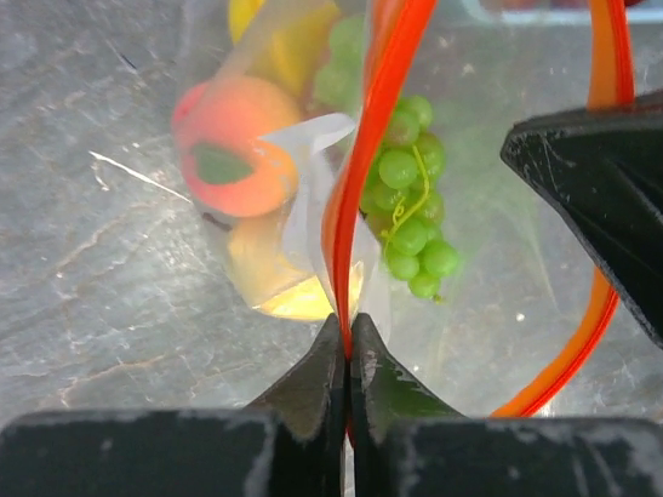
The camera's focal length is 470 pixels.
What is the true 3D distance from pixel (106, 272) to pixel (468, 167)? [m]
~0.267 m
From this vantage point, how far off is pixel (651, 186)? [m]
~0.115 m
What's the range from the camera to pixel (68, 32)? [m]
~0.288 m
